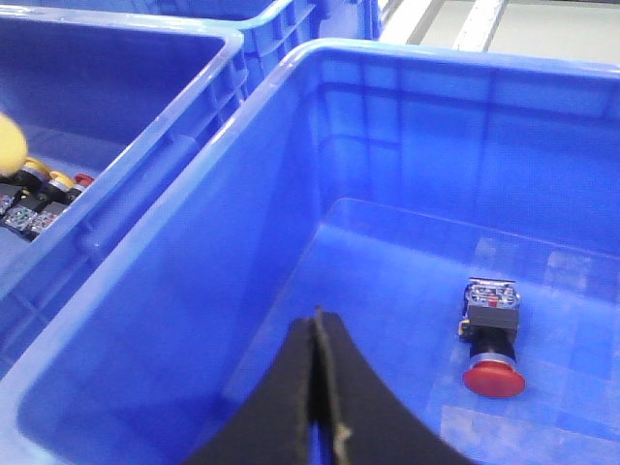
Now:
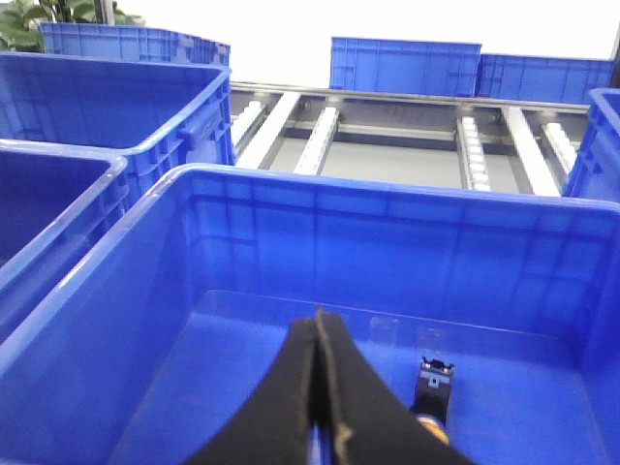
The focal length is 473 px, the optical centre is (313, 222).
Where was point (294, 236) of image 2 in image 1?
[452, 141]
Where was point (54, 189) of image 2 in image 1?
[171, 73]
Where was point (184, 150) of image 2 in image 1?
[317, 19]
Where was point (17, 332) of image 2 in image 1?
[103, 266]
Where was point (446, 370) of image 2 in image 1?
out of view
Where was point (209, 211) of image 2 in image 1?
[342, 104]
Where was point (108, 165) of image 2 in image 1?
[222, 43]
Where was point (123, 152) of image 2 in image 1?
[242, 25]
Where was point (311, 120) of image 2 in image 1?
out of view
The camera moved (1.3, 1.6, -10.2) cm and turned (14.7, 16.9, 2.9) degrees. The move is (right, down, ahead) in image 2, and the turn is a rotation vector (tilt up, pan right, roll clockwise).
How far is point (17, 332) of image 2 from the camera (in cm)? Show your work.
Same point in image 1: (103, 266)
Lens distortion: small
Without the rotation = (103, 266) rotated by (-14.7, -16.9, -2.9) degrees = (-114, 438)
Parallax in x = -114 - 17 = -131 px
Pixels from centre = -114 - 313 = -427 px
Depth = (focal length * move right - pixels from centre * move ahead) / parallax = (473 * 1.3 - (-427) * (-10.2)) / (-131) = (614.9 - 4355.4) / (-131) = -3740.5 / (-131) = 28.6 cm
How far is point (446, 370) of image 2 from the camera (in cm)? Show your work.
Same point in image 1: out of view, so can't triangulate
Estimated depth: about 40.6 cm
